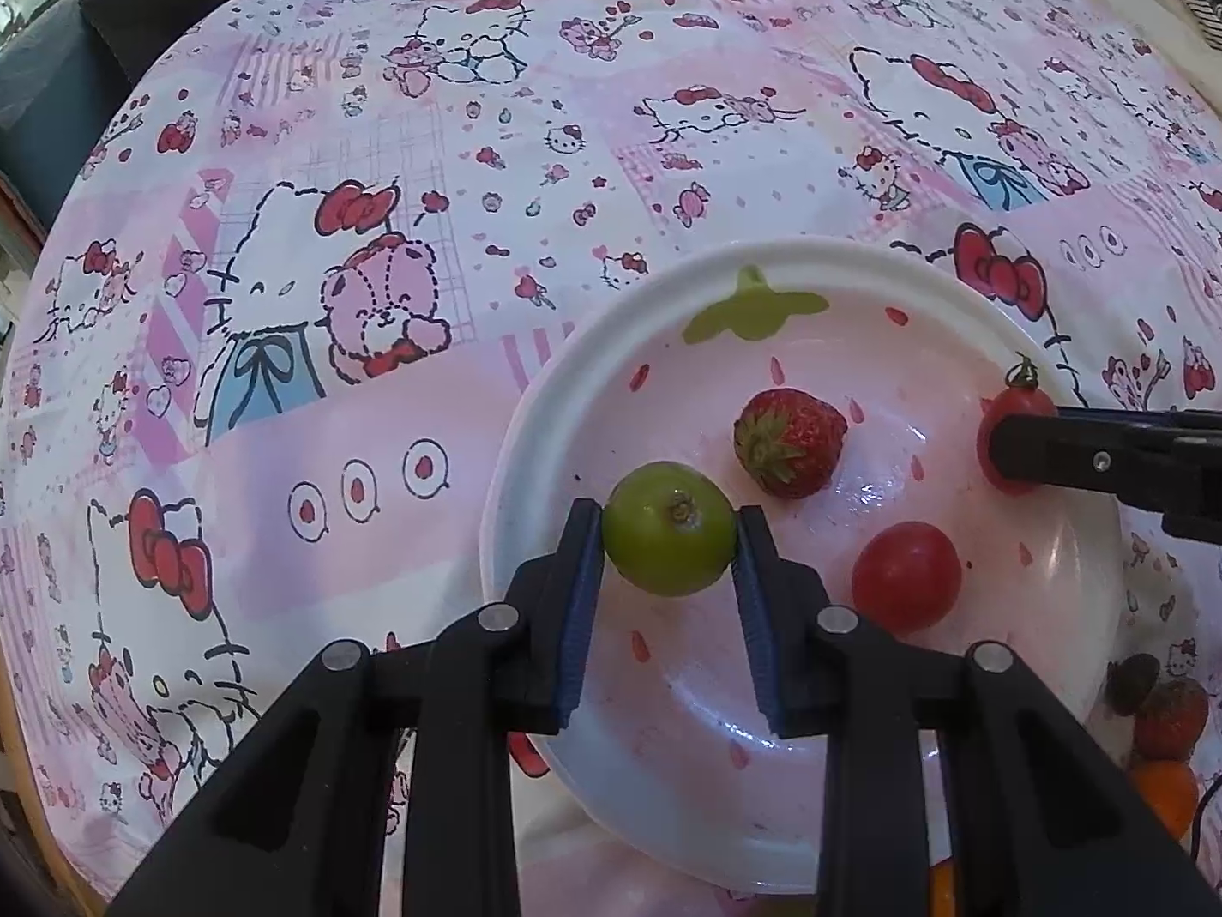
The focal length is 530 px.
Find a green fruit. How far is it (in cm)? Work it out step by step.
Location: (668, 521)
Edge pixels: (640, 588), (698, 472)
Span in pixels = √((698 − 640)² + (588 − 472)²) = 130 px
Physical span ≈ 2.8 cm
Distance = focal length × physical span / span in pixels = 530 × 2.8 / 130 = 11.4 cm
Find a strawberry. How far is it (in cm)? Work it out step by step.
Location: (787, 436)
Edge pixels: (763, 490), (809, 395)
Span in pixels = √((809 − 763)² + (490 − 395)²) = 106 px
Physical span ≈ 2.9 cm
Distance = focal length × physical span / span in pixels = 530 × 2.9 / 106 = 14.5 cm
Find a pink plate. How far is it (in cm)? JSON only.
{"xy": [668, 750], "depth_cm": 11.4}
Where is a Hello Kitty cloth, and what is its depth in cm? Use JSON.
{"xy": [316, 262], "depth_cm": 16.7}
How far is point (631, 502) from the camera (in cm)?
10.8
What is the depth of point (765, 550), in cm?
9.9
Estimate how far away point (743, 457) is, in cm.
14.5
